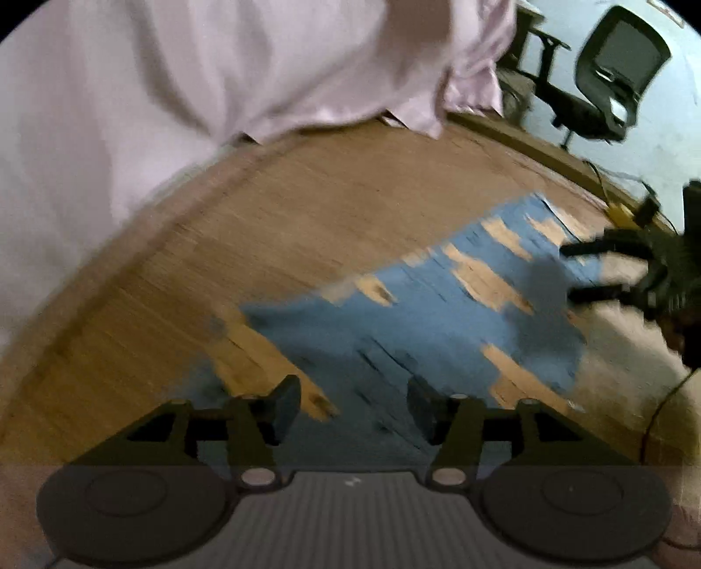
Prompt: Depth to the point at (508, 196), please. (in cm)
Response: ~41.7 centimetres.

Prompt: If I'm looking through this camera, how far away is the point at (320, 347) in cm?
Response: ~21.3 centimetres.

Prompt: which one closer to camera, the point at (139, 241) or the point at (207, 419)?
Response: The point at (207, 419).

